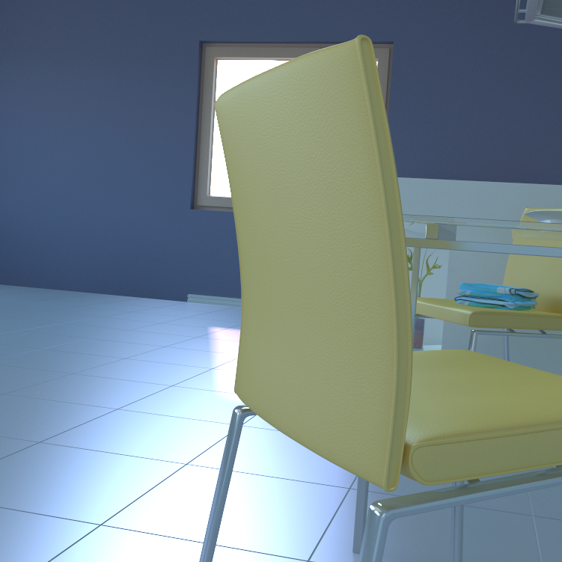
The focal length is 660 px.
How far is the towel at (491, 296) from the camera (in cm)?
200.6
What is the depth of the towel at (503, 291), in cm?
200.4
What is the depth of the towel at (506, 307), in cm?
201.0
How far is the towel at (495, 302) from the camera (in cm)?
200.3
